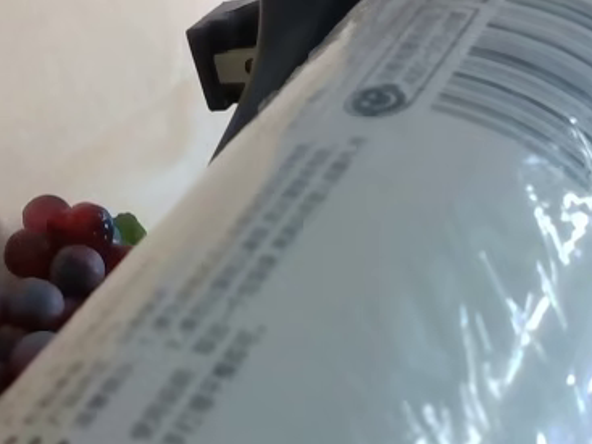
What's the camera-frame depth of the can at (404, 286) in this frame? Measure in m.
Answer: Around 0.090 m
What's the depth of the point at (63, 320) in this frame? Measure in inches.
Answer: Around 13.0 in
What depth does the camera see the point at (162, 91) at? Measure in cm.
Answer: Around 54.1 cm
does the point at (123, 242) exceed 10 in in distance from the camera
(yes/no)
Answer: Yes
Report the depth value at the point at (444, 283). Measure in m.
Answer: Around 0.091 m
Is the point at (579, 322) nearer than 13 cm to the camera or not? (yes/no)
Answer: Yes
